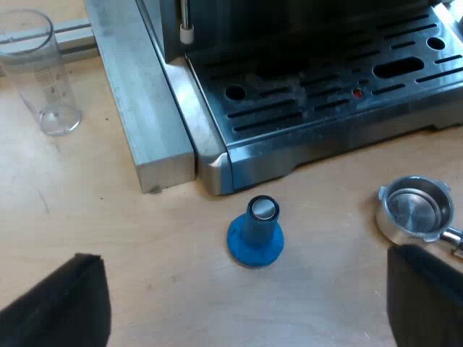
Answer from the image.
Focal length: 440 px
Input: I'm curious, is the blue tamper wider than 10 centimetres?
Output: No
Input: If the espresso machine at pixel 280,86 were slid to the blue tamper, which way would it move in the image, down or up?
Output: down
